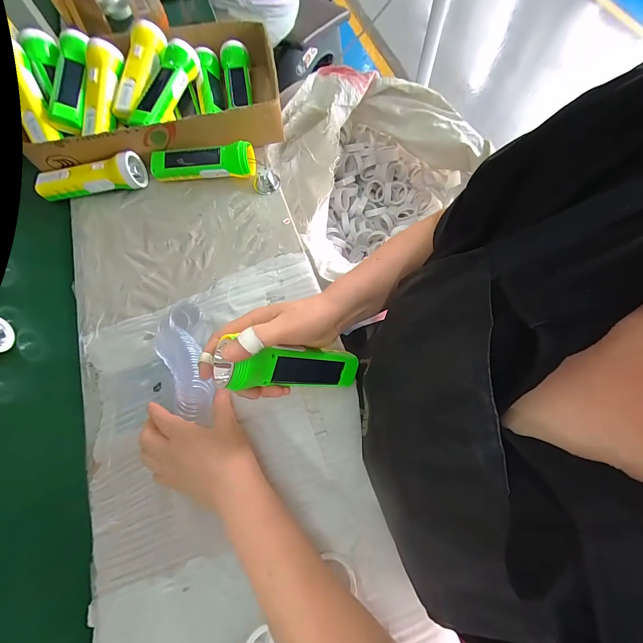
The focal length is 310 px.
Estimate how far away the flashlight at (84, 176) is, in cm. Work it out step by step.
Edges: (34, 184), (146, 168)
True size ~ 16.9 cm
Apparent size = sqrt((146 - 34)**2 + (184 - 168)**2) = 113 px
Depth = focal length * true size / apparent size = 310 * 16.9 / 113 = 46.4 cm
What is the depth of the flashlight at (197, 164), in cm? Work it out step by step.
Edges: (149, 164), (256, 160)
True size ~ 16.8 cm
Apparent size = sqrt((256 - 149)**2 + (164 - 160)**2) = 107 px
Depth = focal length * true size / apparent size = 310 * 16.8 / 107 = 48.7 cm
